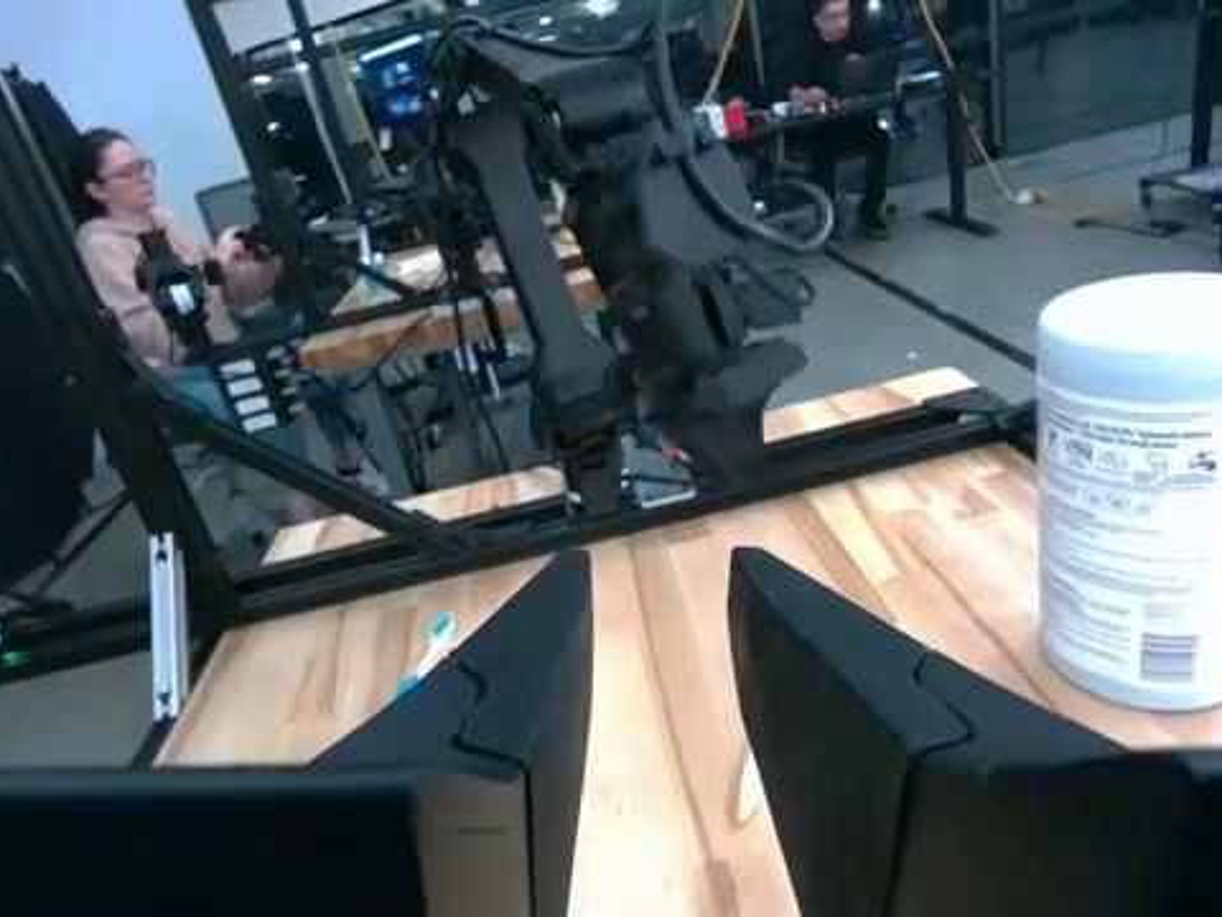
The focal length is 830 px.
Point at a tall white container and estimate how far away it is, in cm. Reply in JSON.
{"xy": [1164, 485], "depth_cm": 38.5}
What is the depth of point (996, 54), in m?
4.580
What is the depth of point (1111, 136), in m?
4.868
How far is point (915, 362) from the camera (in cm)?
284.8
